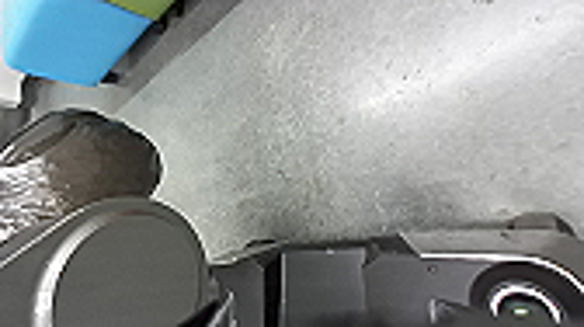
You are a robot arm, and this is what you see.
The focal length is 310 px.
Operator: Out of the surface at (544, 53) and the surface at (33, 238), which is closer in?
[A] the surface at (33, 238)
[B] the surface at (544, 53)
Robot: A
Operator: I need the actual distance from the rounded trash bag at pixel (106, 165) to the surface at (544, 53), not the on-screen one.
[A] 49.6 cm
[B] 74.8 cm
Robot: B
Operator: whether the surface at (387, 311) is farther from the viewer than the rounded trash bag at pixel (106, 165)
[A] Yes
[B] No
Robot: B
